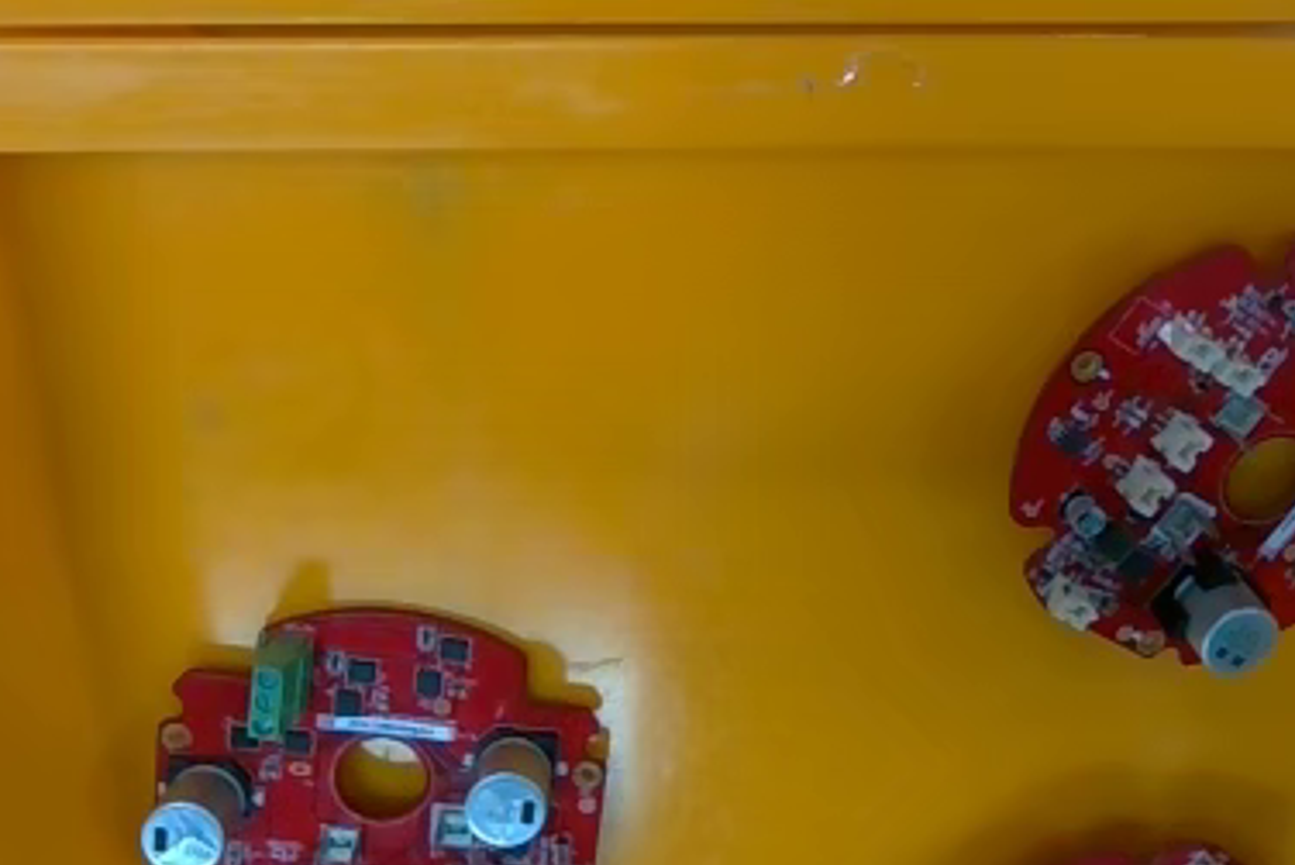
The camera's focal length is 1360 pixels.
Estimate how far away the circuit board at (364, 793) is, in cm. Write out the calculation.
Actual span: about 9.2 cm
Endpoints: (155, 768), (600, 821)
Span in pixels = sqrt((600 - 155)^2 + (821 - 768)^2) = 448 px
Distance = focal length * actual span / span in pixels = 1360 * 9.2 / 448 = 27.9 cm
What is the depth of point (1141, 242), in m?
0.252
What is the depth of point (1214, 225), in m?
0.251
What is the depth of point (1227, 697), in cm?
29.0
